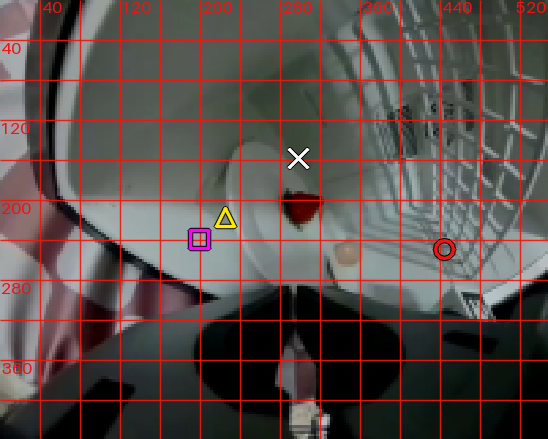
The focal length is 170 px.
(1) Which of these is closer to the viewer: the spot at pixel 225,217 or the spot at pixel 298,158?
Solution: The spot at pixel 225,217
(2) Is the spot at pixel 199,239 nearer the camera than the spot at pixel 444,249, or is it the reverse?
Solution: The spot at pixel 199,239
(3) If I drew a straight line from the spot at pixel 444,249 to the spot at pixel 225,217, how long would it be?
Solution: Approximately 336 mm
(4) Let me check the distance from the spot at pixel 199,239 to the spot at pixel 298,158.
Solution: Approximately 194 mm
